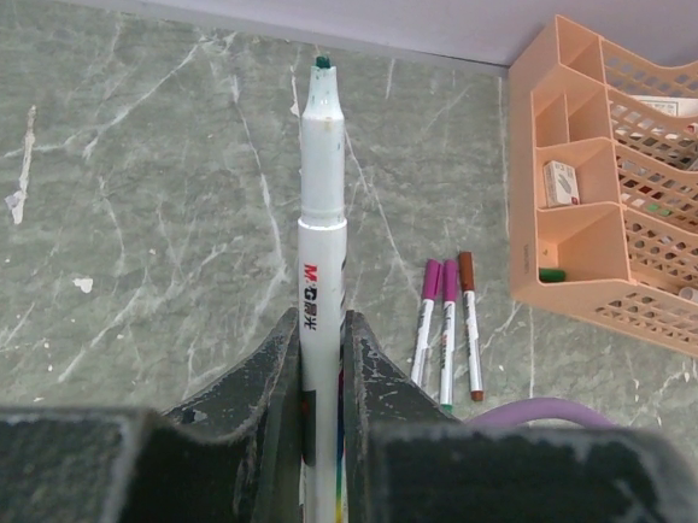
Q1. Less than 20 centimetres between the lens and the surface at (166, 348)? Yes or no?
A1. No.

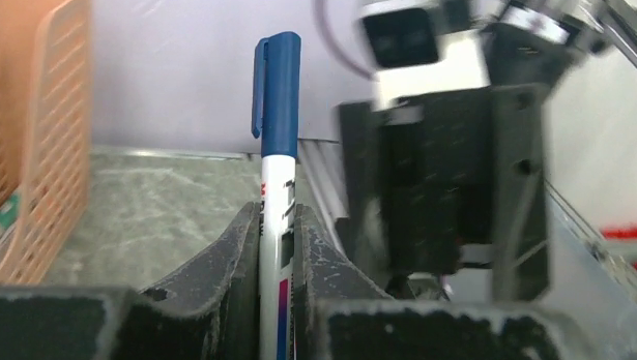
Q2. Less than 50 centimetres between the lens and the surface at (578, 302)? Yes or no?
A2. No.

